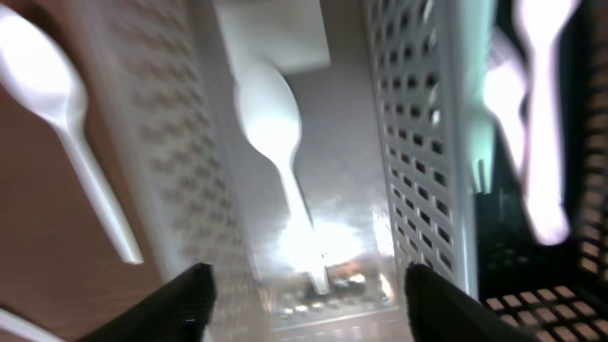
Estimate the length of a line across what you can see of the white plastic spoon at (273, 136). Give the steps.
True size ≈ 15.2 cm
Opposite edges: (255, 62), (308, 274)
Apparent size = √((308 − 255)² + (274 − 62)²) = 219 px
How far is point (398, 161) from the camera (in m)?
0.182
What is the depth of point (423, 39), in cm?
12.3
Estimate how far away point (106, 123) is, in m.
0.199
